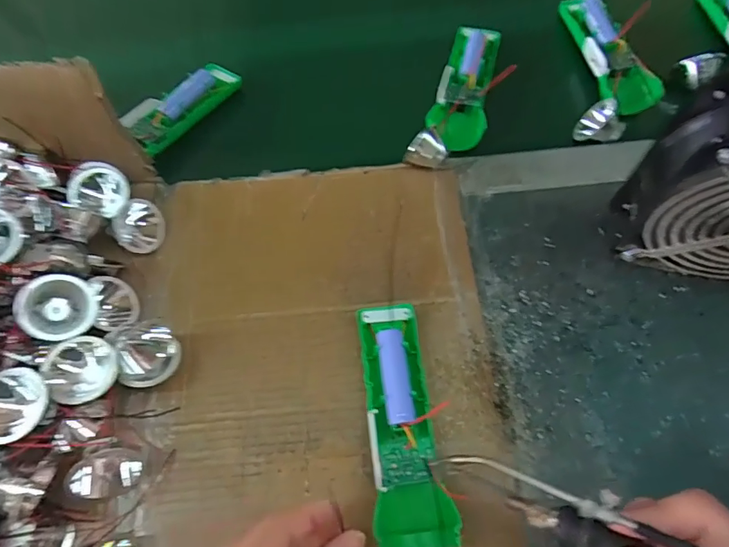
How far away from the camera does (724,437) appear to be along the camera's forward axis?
0.316 metres

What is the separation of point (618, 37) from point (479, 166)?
0.172m

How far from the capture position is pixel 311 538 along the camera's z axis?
228mm

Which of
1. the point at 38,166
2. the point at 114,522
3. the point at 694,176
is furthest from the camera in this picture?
the point at 38,166

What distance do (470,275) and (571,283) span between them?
0.263 ft

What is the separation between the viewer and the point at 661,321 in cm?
34.9

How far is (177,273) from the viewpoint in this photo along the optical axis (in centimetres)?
38.6

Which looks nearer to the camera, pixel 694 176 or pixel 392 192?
pixel 694 176

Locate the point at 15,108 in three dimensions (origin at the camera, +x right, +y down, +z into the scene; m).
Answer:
(-0.251, -0.119, 0.333)

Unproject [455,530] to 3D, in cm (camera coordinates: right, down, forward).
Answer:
(5.4, 15.3, 27.6)

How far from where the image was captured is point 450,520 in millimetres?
278

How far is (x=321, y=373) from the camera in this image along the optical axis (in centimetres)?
36.7

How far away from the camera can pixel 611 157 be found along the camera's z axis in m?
0.390

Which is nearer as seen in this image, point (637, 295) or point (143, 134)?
point (637, 295)

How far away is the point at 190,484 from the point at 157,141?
0.298 meters

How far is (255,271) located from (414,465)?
0.680 ft

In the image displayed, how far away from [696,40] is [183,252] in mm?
542

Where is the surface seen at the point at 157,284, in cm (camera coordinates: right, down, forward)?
(-16.9, 0.9, 37.8)

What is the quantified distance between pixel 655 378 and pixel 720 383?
0.143ft

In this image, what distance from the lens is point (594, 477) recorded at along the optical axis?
0.311 m

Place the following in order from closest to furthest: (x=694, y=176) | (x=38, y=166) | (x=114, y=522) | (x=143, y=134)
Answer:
(x=694, y=176), (x=114, y=522), (x=38, y=166), (x=143, y=134)

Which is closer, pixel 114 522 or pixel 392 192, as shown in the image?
pixel 114 522

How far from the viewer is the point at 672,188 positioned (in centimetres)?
28.3
